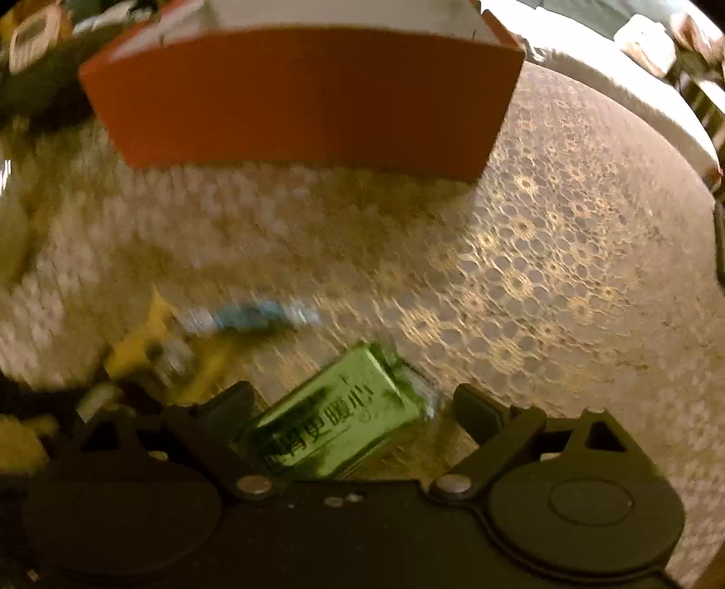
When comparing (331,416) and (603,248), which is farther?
(603,248)

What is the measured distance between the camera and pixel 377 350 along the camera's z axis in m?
0.133

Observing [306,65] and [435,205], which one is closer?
[306,65]

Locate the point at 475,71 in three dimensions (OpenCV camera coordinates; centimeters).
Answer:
(6.2, -12.1, 13.4)

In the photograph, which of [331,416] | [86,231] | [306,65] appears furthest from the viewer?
[86,231]

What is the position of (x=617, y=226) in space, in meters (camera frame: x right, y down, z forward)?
(0.216, -0.067, 0.210)

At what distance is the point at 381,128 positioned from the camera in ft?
0.601

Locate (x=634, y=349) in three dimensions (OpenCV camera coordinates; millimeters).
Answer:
(187, 28, 168)

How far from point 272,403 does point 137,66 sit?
213 mm

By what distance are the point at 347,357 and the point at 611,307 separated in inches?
7.27

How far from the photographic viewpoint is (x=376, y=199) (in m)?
0.210

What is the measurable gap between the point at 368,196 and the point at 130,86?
18.0 cm

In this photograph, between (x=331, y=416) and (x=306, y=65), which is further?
(x=306, y=65)

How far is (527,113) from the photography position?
26.6 centimetres

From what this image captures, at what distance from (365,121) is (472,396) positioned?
0.524 feet

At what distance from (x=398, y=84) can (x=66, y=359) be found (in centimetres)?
26.4

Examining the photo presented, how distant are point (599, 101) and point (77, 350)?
0.625 m

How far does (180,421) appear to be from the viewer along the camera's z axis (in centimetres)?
7.8

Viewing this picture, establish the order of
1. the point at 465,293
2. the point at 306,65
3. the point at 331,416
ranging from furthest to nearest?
the point at 465,293 → the point at 306,65 → the point at 331,416

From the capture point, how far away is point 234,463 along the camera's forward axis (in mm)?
62

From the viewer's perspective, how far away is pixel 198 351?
15.1 cm

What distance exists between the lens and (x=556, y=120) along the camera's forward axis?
0.267m

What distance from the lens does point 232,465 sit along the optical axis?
0.201ft
